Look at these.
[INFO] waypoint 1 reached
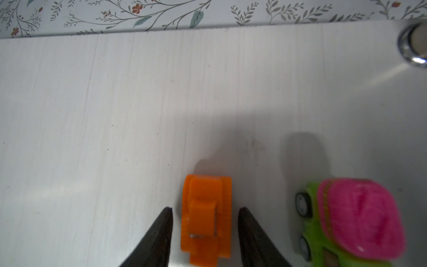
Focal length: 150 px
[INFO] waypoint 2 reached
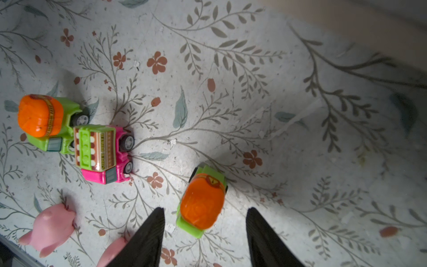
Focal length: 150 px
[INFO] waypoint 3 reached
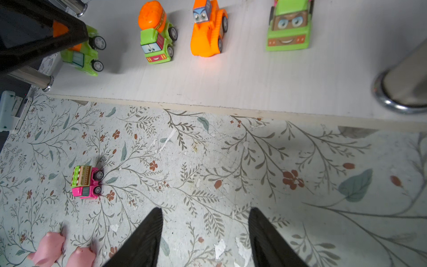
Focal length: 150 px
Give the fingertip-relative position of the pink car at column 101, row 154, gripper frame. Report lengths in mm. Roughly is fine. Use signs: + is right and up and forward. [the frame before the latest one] -75, 24, 29
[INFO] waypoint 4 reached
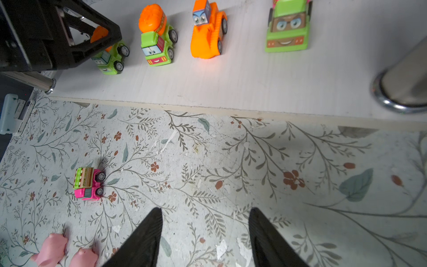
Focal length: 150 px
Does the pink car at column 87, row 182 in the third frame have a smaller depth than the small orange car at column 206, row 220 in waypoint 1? Nope.
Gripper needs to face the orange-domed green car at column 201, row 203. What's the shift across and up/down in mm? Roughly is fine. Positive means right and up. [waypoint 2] -2, 9
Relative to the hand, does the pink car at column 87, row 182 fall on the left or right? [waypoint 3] left
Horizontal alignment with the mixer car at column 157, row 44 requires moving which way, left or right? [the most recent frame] left
